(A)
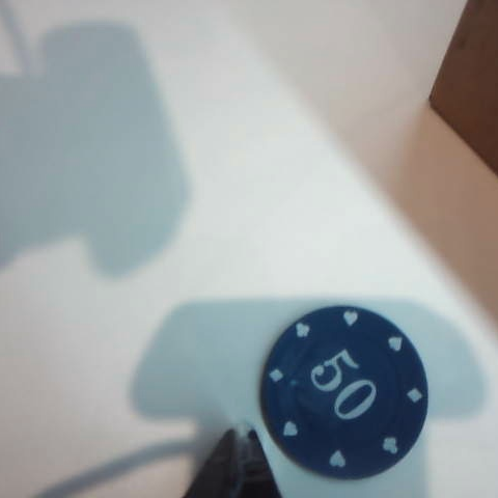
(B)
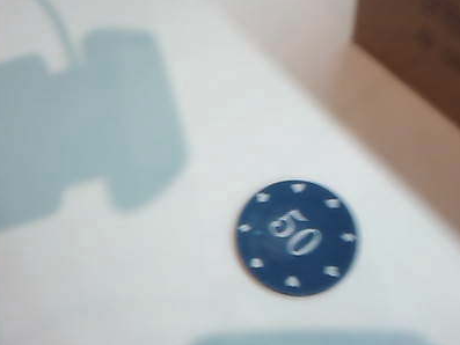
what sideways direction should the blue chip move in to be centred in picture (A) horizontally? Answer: Left.
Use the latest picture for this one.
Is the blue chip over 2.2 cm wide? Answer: Yes.
